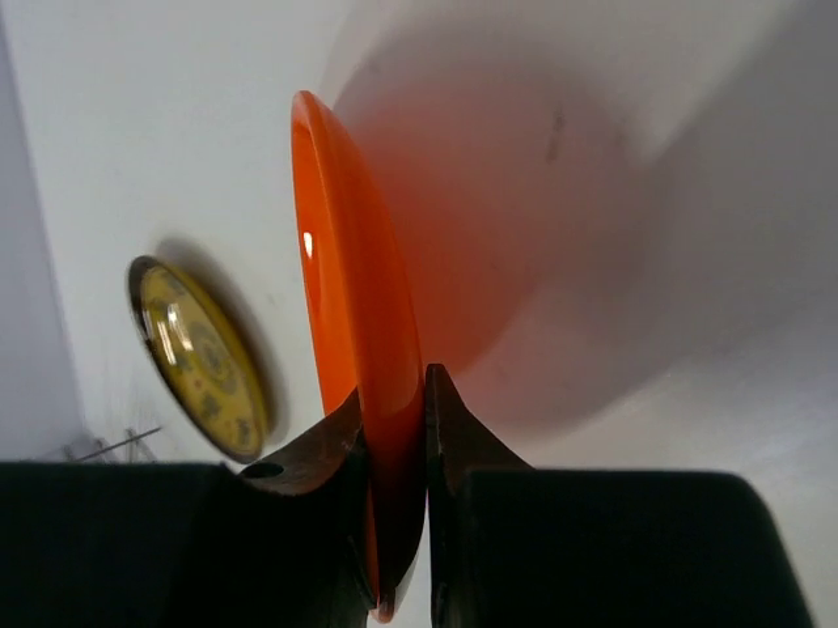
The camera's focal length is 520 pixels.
[request] To find the yellow plate near (202, 360) in a copy of this photo flipped top-to-bottom, should you look on the right or left?
[reply] left
[request] Would the yellow plate near (202, 360) sit on the left once the photo is rotated through 180 degrees?
[reply] no
